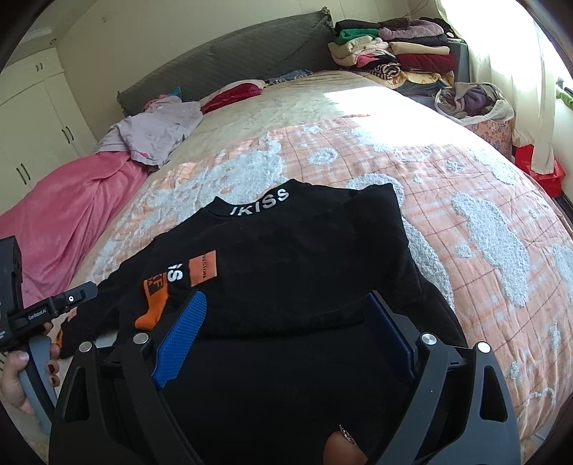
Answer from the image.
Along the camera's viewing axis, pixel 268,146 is 51.0 centimeters out.
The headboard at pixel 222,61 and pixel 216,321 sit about 204.5 centimeters from each other.
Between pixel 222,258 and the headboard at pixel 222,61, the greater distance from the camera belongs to the headboard at pixel 222,61.
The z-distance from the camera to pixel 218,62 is 141.5 centimeters.
